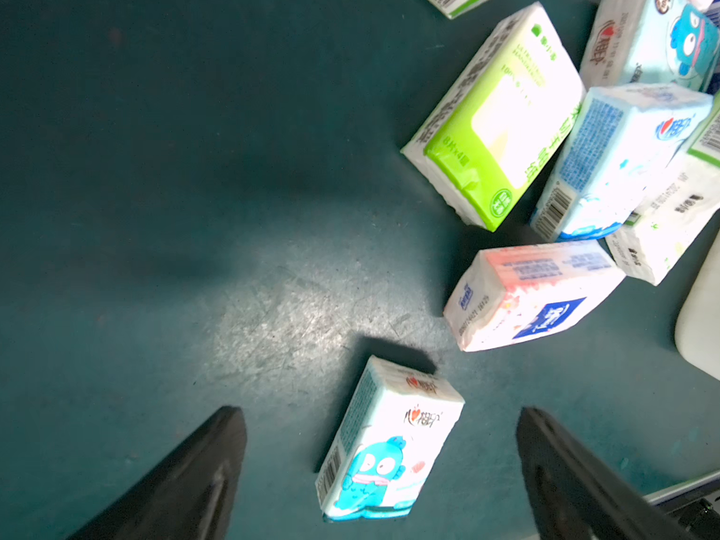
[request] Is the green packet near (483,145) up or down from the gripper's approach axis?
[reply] up
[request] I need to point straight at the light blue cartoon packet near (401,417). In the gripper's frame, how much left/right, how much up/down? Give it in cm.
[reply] right by 0.8 cm, then down by 4.6 cm
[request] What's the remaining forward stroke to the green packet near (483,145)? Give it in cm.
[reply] 6.8 cm
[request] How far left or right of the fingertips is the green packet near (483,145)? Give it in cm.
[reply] right by 3.9 cm
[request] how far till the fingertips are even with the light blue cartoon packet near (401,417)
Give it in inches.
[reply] 1.5 in
